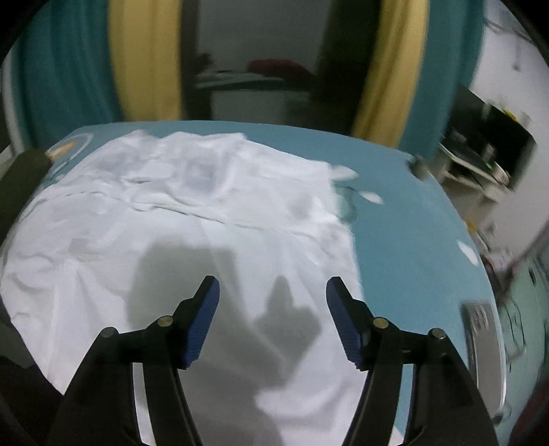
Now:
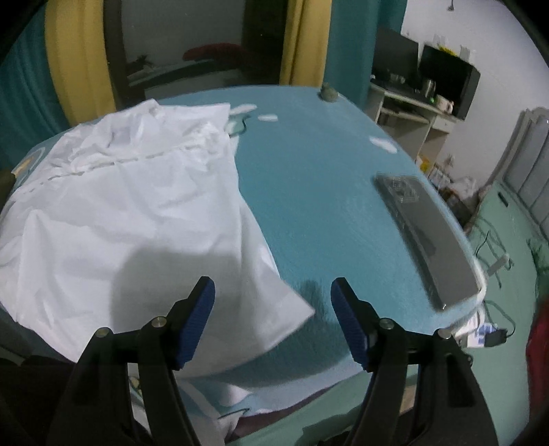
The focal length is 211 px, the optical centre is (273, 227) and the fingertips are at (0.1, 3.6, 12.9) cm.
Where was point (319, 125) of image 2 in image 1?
[420, 220]
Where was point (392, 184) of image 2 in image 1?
[474, 314]
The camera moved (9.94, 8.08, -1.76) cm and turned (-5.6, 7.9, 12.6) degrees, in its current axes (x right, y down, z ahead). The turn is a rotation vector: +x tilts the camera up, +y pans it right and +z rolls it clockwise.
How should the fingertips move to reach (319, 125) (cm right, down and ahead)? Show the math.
Same point in image 1: (420, 220)
Lens distortion: too large to triangulate
Depth by eye ≈ 29.8 cm
Right of the camera ≈ 7.2 cm
Down from the camera ≈ -15.9 cm
From the fingertips = (right, down, depth) - fingertips = (7.2, -15.9, 29.8) - (0.1, 3.6, 12.9) = (7.1, -19.5, 16.9) cm
Between the fingers? no
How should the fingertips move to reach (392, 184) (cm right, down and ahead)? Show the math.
Same point in image 1: (474, 314)
Lens distortion: too large to triangulate
Depth by eye ≈ 19.9 cm
Right of the camera ≈ 12.8 cm
Down from the camera ≈ -4.6 cm
From the fingertips = (right, down, depth) - fingertips = (12.8, -4.6, 19.9) - (0.1, 3.6, 12.9) = (12.7, -8.2, 7.0) cm
Between the fingers? no
